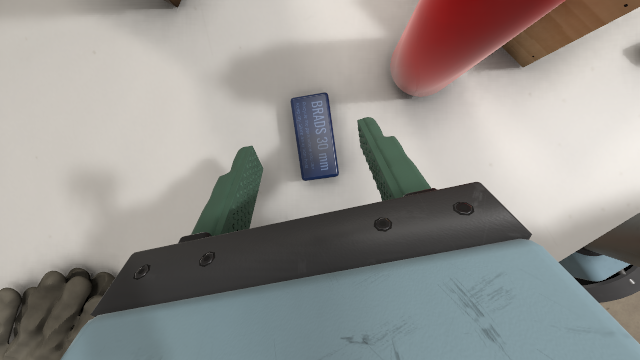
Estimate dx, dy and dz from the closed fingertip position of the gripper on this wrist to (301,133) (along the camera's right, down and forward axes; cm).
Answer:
(-0.7, -1.5, 3.5)

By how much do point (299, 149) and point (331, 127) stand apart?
32mm

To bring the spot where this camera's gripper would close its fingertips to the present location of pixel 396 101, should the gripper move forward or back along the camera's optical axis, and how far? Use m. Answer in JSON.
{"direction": "forward", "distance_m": 0.047}

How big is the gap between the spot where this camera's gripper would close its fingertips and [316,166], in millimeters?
38

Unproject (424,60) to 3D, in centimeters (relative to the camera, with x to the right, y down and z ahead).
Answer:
(6.5, -7.4, 14.0)

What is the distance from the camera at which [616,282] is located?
0.690 m

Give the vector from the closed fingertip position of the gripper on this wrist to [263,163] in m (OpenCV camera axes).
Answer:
(-0.044, 0.008, 0.059)

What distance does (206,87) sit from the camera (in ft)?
0.685

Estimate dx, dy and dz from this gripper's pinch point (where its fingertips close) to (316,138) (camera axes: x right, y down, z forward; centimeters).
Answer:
(0.6, -1.1, 3.4)

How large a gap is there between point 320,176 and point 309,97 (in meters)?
0.065

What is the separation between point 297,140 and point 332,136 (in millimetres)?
29

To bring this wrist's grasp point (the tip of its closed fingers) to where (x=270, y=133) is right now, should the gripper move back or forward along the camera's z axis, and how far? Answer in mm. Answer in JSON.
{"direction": "forward", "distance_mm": 57}

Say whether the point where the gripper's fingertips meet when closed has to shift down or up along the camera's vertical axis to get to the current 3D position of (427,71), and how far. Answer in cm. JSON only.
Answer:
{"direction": "up", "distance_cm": 4.8}

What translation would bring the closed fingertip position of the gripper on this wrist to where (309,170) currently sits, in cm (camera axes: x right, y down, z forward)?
(0.0, 1.5, 3.6)

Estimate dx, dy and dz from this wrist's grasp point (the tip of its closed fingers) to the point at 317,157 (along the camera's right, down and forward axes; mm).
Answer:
(6, 5, 35)

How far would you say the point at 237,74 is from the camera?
0.206m

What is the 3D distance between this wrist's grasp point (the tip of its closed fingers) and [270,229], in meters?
0.092

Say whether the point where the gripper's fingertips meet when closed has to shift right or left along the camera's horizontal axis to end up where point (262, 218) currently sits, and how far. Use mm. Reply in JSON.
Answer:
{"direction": "left", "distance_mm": 46}

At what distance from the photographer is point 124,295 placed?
0.061 meters

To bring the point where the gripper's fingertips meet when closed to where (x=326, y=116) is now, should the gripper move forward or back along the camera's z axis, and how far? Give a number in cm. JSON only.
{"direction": "forward", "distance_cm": 3.2}
